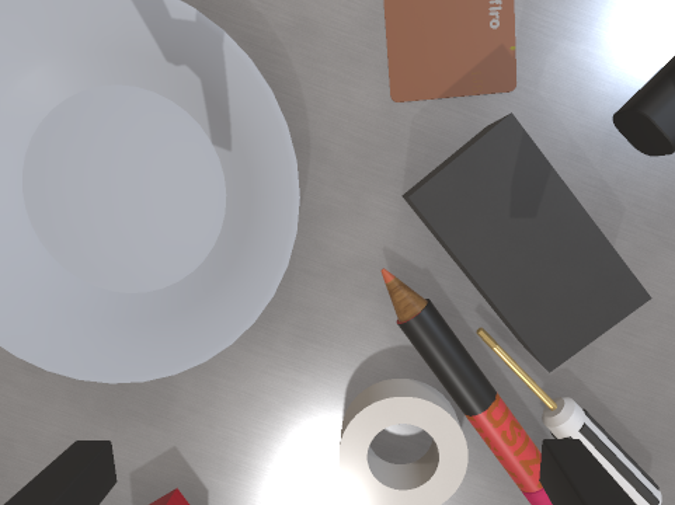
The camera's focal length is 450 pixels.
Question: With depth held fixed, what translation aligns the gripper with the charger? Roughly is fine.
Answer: right: 13 cm / up: 10 cm

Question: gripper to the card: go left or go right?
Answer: right

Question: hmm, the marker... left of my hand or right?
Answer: right

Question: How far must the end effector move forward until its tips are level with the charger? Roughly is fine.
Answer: 8 cm

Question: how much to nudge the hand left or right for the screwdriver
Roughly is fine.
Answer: right: 11 cm

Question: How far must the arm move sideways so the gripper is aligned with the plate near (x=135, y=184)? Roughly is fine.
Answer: left: 9 cm

